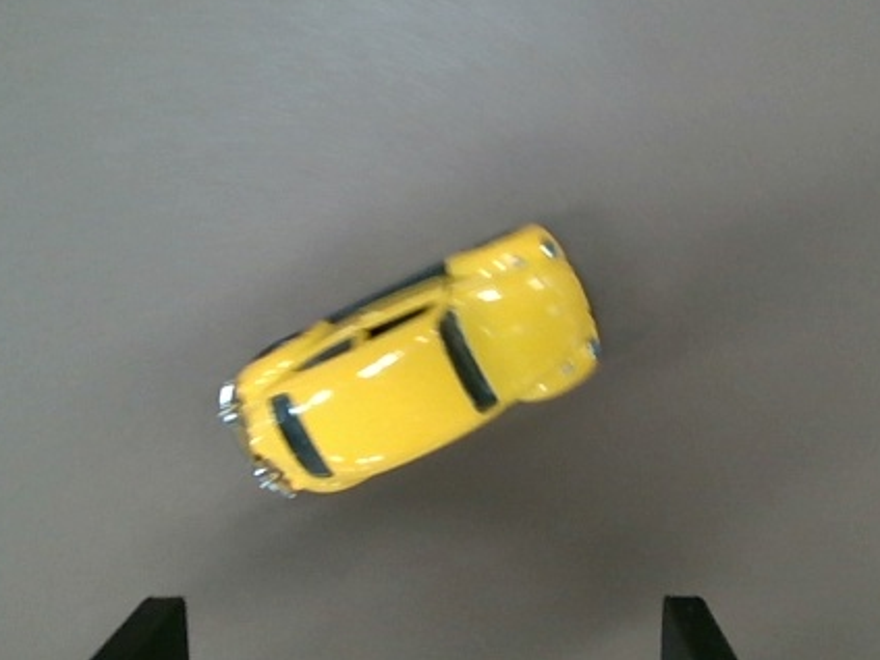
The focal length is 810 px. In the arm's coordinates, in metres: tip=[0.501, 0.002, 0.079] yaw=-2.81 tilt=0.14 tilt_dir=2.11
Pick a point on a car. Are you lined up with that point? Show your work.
Car: pixel (414, 387)
Going straight down, the gripper lands at: (435, 446)
Gap right in the picture ≈ -0.004 m
Gap up in the picture ≈ 0.029 m
Picture right, in the arm's axes = (cos(yaw), sin(yaw)) = (cos(-2.81), sin(-2.81)) = (-0.946, -0.326)
Picture up, in the arm's axes = (-sin(yaw), cos(yaw)) = (0.326, -0.946)
Move = gap right * picture right + gap up * picture up = -0.004 * (-0.946, -0.326) + 0.029 * (0.326, -0.946) = (0.013, -0.026) m
Goal = tip + move = (0.501, 0.002) + (0.013, -0.026) = (0.514, -0.024) m
Length of the move = sqrt(0.013^2 + (-0.026)^2) = 0.029 m
Lined up (within 0.02 m)? 0.029 >= 0.02, so no
